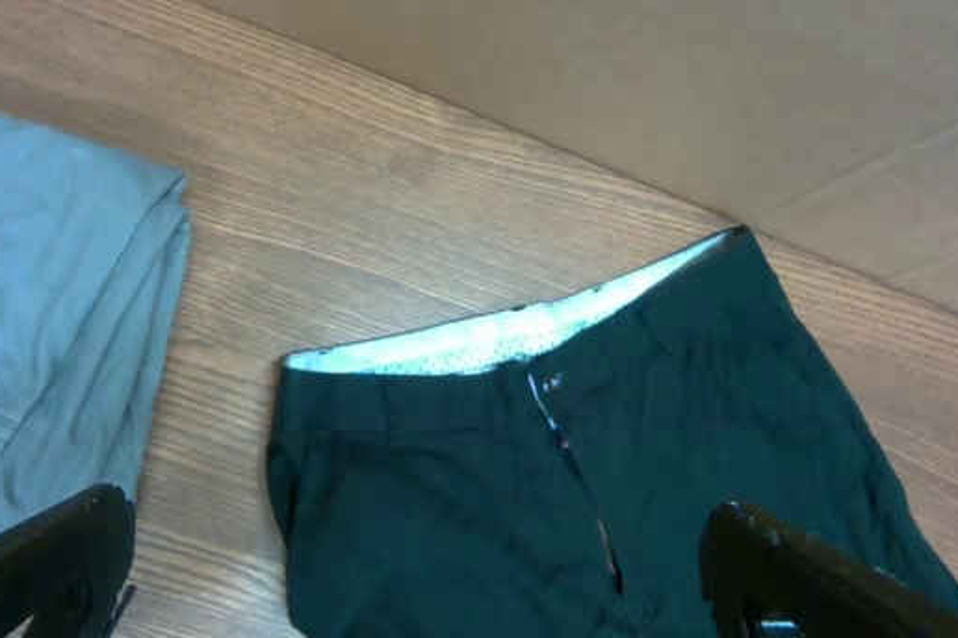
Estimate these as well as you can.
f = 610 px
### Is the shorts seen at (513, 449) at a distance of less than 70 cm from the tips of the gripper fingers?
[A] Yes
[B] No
[A]

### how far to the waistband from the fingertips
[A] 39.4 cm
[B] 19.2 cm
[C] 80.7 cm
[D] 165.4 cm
[A]

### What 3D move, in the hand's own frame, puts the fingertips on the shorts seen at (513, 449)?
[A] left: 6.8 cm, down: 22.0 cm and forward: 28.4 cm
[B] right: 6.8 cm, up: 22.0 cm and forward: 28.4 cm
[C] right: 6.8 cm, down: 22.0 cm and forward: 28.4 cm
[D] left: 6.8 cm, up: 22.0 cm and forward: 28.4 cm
[C]

